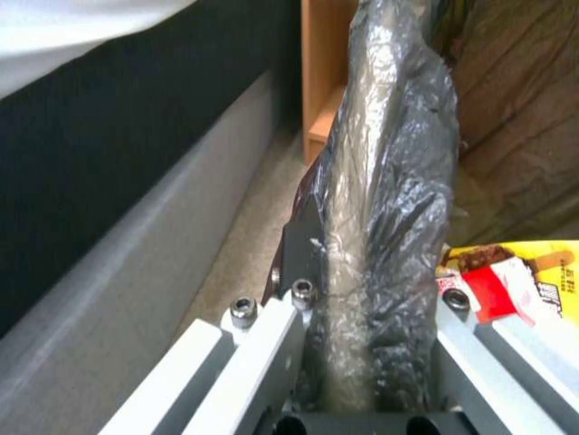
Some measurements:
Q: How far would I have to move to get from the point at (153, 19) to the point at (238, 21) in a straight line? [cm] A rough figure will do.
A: 16 centimeters.
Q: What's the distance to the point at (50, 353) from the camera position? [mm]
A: 264 millimeters.
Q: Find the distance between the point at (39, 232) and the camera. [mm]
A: 247 millimeters.
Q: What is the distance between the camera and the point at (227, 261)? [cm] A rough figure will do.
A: 55 centimeters.
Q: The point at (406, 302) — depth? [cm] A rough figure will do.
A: 9 centimeters.
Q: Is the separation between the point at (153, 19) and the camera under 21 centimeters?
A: No.
